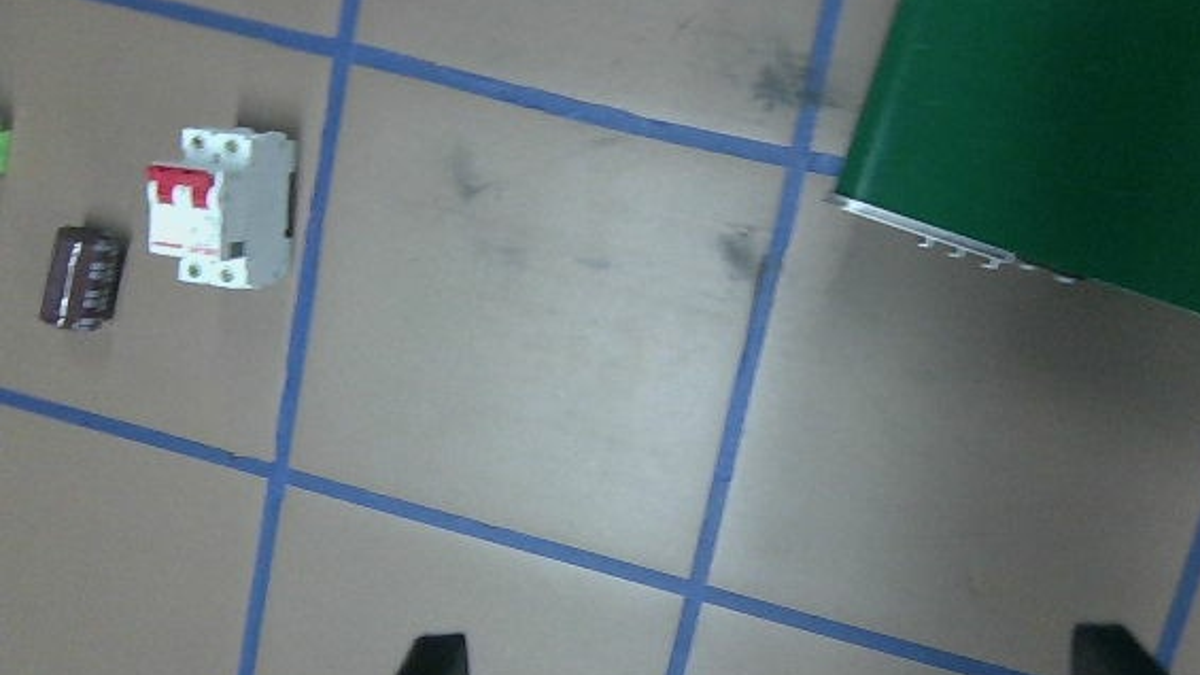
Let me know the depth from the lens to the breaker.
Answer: 0.473 meters
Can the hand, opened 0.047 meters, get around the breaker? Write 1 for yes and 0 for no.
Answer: 0
